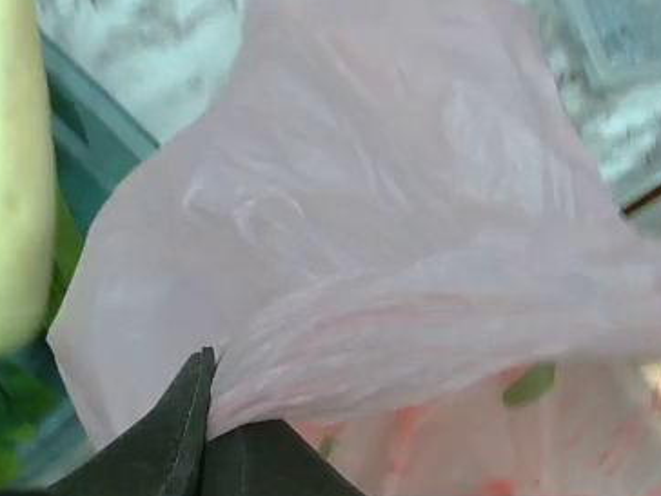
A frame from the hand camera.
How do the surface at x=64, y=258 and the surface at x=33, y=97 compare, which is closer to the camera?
the surface at x=33, y=97
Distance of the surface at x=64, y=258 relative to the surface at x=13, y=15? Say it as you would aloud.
thirteen centimetres
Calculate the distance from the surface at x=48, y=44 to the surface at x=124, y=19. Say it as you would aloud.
eleven centimetres
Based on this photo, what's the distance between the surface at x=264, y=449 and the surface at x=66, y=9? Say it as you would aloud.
forty-five centimetres
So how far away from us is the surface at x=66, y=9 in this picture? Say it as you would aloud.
forty-seven centimetres
